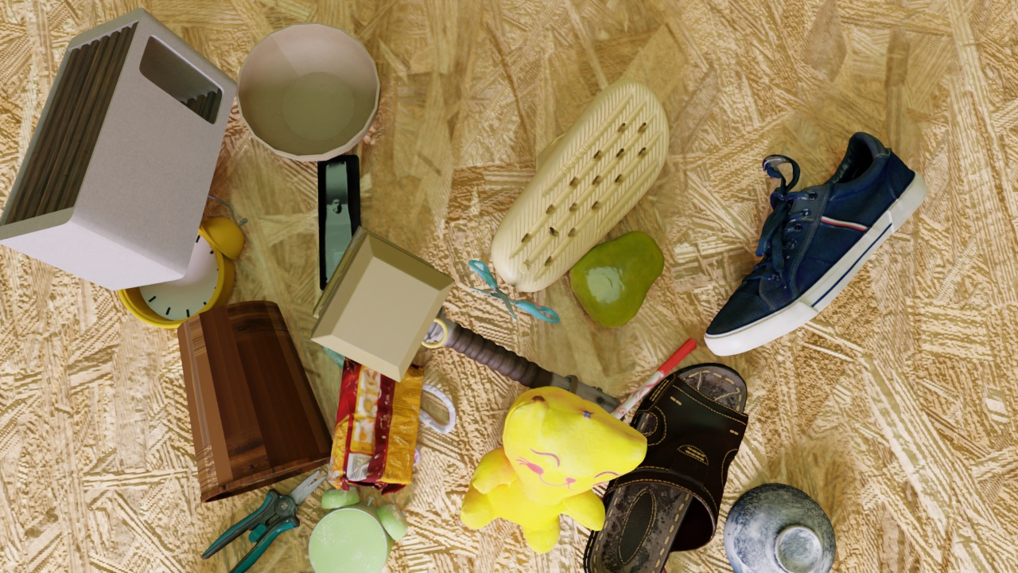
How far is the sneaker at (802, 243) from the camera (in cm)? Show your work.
Edge pixels: (888, 148), (706, 345)
Real span across the line of sight ≈ 28.0 cm
Apparent span = √((888 − 706)² + (345 − 148)²) = 268 px
Focal length ≈ 730 px
Depth = focal length × real span / apparent span = 730 × 28.0 / 268 = 76.3 cm
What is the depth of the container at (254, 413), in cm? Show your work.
Edge pixels: (224, 306), (269, 484)
Real span across the line of sight ≈ 18.3 cm
Apparent span = √((269 − 224)² + (484 − 306)²) = 184 px
Depth = focal length × real span / apparent span = 730 × 18.3 / 184 = 72.6 cm
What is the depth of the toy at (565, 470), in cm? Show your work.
Edge pixels: (605, 410), (530, 547)
Real span across the line of sight ≈ 14.9 cm
Apparent span = √((605 − 530)² + (547 − 410)²) = 156 px
Depth = focal length × real span / apparent span = 730 × 14.9 / 156 = 69.7 cm
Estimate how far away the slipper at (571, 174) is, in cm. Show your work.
Edge pixels: (661, 103), (501, 279)
Real span across the line of sight ≈ 25.3 cm
Apparent span = √((661 − 501)² + (279 − 103)²) = 238 px
Depth = focal length × real span / apparent span = 730 × 25.3 / 238 = 77.6 cm
